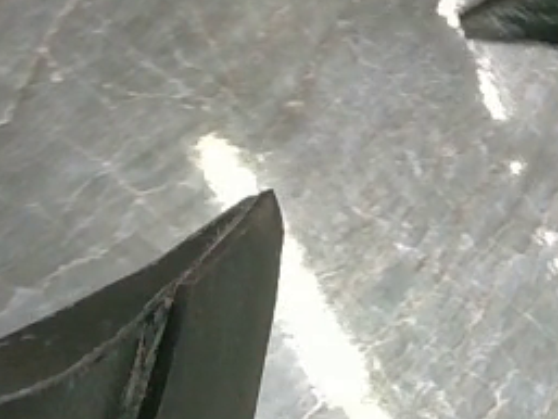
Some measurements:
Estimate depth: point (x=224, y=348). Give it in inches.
4.7 inches.
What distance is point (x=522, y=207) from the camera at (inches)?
13.7 inches.
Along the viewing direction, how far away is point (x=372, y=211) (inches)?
12.7 inches.
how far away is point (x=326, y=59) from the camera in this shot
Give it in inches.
12.4 inches.
